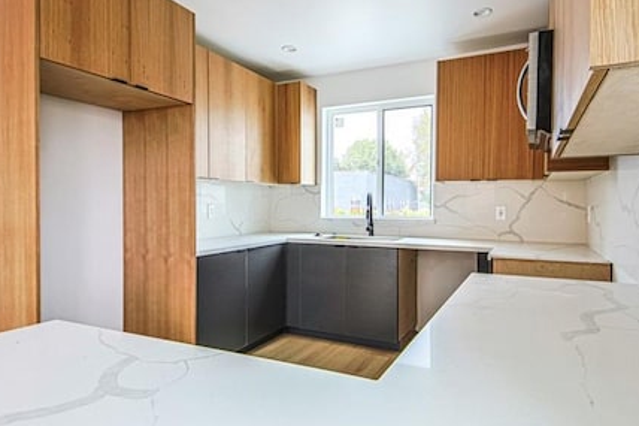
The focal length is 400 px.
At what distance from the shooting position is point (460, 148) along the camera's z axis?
9.62 feet

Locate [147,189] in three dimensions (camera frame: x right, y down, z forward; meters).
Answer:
(-1.07, -0.16, 2.53)

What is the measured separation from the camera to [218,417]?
57cm

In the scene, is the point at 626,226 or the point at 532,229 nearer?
the point at 626,226

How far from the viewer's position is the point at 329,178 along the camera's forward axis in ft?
13.1

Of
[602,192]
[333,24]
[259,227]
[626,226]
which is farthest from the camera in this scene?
[259,227]

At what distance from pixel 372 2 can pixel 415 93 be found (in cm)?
122

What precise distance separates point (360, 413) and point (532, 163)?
2629 mm

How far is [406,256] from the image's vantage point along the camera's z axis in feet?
10.5

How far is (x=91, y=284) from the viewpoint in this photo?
95.8 inches

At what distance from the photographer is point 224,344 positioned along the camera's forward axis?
9.35 feet

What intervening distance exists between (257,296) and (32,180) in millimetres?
1794

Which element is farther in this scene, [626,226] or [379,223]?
[379,223]

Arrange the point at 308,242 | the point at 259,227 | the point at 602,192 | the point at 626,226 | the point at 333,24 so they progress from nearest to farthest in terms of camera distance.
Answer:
the point at 626,226 < the point at 602,192 < the point at 333,24 < the point at 308,242 < the point at 259,227

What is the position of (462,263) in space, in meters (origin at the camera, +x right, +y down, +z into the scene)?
(1.21, 0.42, 3.30)

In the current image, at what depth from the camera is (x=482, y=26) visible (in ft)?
8.77

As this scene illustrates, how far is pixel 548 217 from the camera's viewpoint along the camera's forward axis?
9.73 ft

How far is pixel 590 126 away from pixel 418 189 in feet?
8.51

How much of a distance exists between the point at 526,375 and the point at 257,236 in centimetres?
308

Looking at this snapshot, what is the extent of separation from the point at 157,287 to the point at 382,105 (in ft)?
8.07

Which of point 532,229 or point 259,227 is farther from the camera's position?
point 259,227

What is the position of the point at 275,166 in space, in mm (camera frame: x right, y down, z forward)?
(-401, -443, 3731)

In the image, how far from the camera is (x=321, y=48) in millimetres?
3166
